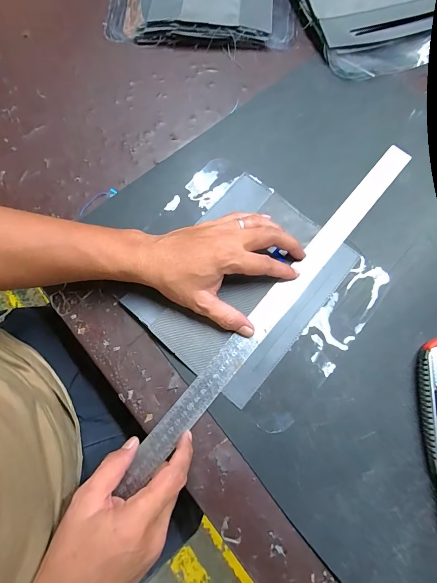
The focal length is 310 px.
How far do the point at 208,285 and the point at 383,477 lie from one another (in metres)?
0.249

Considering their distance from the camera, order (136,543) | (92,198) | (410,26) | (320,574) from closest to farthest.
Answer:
(136,543) < (320,574) < (92,198) < (410,26)

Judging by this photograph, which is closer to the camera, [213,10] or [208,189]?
[208,189]

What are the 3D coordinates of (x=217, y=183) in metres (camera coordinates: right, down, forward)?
(-0.001, -0.135, 0.393)

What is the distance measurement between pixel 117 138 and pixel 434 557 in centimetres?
56.1

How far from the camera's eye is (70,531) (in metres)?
0.243

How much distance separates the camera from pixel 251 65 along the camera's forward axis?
442mm

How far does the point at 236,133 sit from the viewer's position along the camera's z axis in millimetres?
409

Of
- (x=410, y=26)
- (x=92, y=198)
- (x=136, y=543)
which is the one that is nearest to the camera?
(x=136, y=543)

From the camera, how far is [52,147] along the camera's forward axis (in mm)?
410

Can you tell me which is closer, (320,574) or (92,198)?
(320,574)

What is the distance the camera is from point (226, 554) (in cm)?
95.0

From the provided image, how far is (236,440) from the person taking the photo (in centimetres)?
31.1

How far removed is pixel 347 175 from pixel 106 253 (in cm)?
30.3

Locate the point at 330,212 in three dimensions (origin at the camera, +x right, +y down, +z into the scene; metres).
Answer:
(0.134, -0.095, 0.376)

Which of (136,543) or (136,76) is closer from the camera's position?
(136,543)

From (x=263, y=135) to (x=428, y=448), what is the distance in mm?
392

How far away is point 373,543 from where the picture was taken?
0.284 metres

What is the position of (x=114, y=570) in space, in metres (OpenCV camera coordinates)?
(-0.077, 0.208, 0.234)

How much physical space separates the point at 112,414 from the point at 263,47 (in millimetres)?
541

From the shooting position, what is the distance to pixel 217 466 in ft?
1.008

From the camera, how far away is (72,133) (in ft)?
1.369

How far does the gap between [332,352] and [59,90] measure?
50.3 cm
